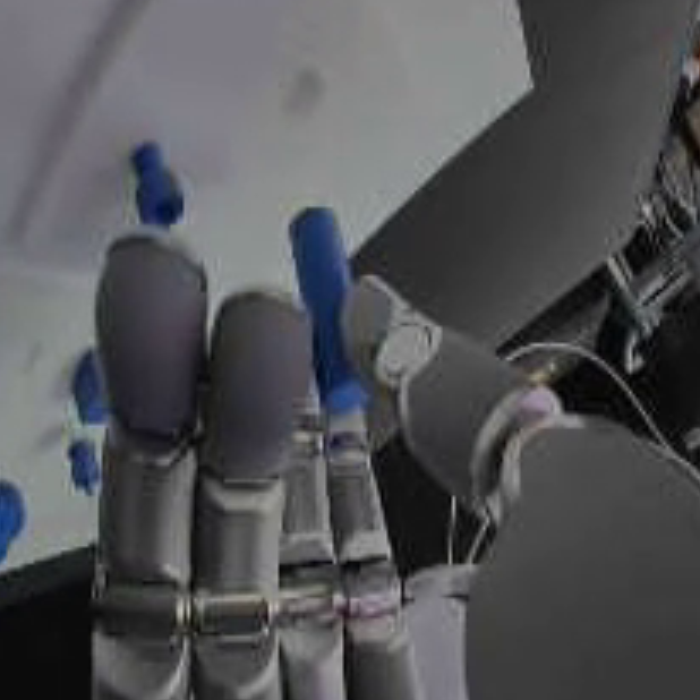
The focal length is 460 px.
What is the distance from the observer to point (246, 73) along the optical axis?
0.132m

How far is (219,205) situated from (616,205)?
16.23 inches

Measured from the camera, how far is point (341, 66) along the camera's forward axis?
5.92 inches

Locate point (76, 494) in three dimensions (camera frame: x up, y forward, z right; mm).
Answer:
(-62, 256, -173)

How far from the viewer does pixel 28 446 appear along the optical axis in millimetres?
194

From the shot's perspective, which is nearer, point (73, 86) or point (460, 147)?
point (73, 86)

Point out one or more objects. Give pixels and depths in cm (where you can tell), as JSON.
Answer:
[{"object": "blue peg", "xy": [321, 283]}, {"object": "upright peg", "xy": [154, 188], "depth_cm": 12.3}]

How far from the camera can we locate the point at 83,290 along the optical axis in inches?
6.16

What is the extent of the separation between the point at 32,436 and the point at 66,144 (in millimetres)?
127

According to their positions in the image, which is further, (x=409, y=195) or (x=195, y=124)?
(x=409, y=195)

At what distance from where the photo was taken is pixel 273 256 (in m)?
0.213

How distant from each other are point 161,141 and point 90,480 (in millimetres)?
135

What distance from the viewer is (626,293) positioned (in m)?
1.032

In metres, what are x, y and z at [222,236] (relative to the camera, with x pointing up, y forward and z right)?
(0.037, 0.183, -0.051)

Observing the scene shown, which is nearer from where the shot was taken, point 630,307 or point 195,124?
point 195,124

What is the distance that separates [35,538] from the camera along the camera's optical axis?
0.855 feet

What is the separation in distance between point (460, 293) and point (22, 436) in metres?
0.338

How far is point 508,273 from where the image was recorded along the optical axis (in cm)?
42.4
